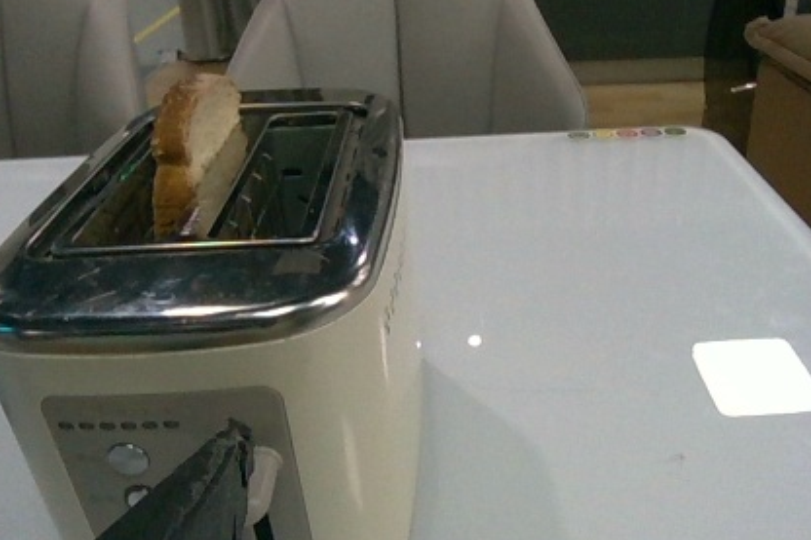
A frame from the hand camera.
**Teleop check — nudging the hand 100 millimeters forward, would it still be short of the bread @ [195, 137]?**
Yes

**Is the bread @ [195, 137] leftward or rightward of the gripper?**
left

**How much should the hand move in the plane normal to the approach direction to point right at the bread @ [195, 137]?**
134 millimeters left and 57 millimeters down

